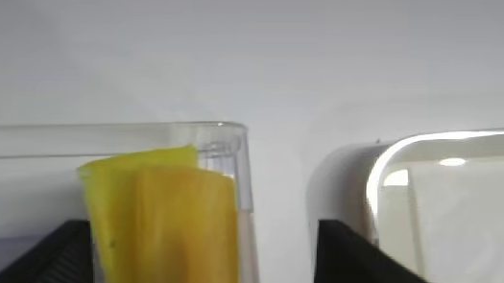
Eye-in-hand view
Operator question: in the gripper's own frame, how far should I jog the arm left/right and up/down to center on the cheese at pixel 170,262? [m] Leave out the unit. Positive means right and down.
(-0.012, 0.021)
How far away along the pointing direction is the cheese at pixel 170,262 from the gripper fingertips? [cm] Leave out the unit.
2.6
